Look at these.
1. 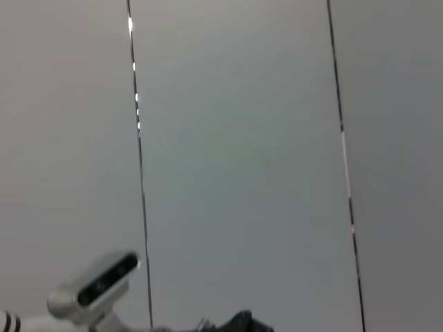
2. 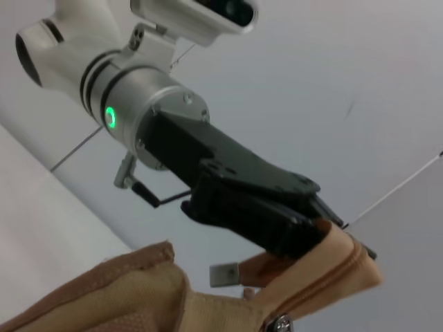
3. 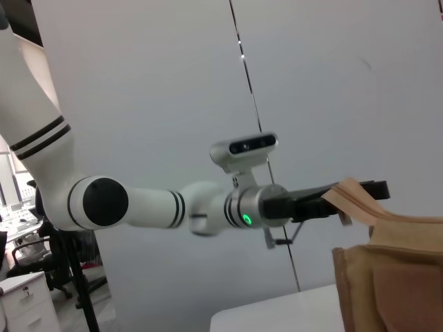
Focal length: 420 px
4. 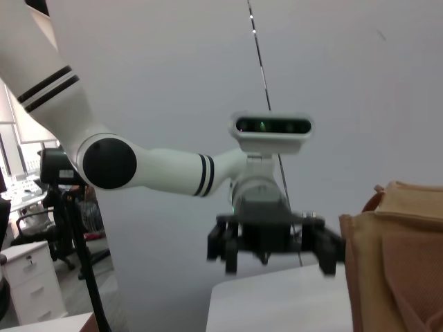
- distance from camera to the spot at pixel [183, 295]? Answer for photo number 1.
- 77.2 cm
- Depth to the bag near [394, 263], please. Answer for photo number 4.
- 33.6 cm
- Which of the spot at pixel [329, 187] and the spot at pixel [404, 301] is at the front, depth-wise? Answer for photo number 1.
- The spot at pixel [404, 301]
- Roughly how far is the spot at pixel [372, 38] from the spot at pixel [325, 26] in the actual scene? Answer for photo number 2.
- 7.7 cm
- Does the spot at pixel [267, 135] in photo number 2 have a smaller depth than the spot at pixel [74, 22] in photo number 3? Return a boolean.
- True
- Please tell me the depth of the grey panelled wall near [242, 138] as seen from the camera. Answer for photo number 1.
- 80.5 cm
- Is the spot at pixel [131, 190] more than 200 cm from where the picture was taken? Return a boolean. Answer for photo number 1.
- False
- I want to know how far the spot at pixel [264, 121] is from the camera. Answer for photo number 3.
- 86.9 cm
